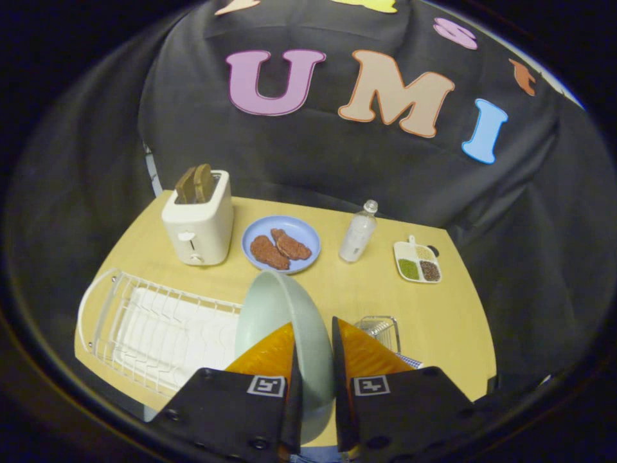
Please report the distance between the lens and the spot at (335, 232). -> 66.0 centimetres
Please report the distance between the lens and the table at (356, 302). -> 47.0 centimetres
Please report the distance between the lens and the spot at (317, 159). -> 74.2 centimetres
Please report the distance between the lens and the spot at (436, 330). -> 41.8 centimetres
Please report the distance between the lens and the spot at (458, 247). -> 85.2 centimetres
